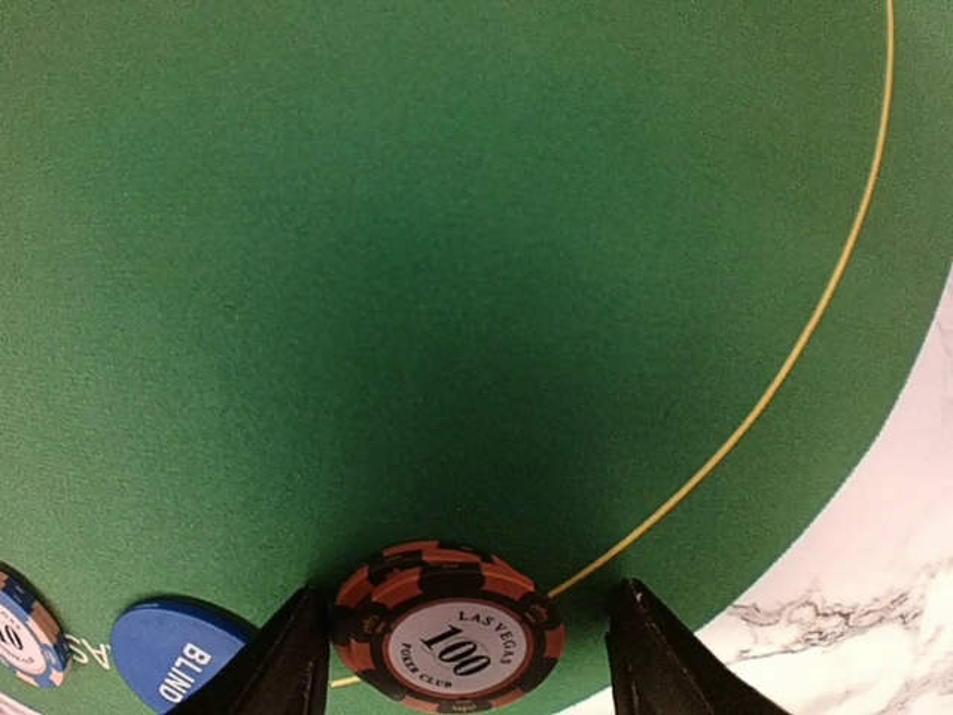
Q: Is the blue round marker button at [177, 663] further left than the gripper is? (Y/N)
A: Y
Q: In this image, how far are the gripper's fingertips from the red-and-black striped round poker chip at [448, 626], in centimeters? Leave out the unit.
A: 1.2
